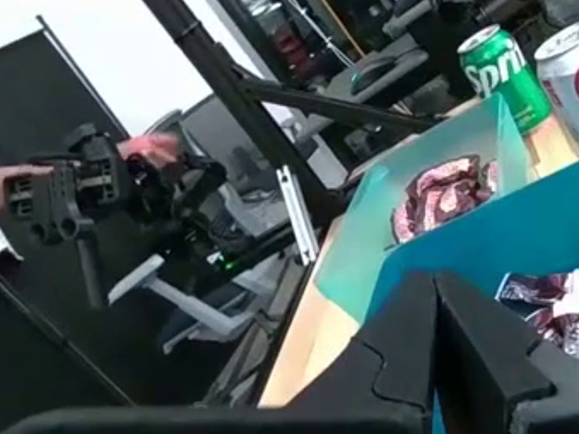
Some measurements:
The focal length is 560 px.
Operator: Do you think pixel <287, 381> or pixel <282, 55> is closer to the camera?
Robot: Pixel <287, 381>.
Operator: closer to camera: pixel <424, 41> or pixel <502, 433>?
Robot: Pixel <502, 433>.
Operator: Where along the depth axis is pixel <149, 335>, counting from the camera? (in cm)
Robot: 252.2 cm.
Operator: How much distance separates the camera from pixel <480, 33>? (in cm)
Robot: 60.1 cm.
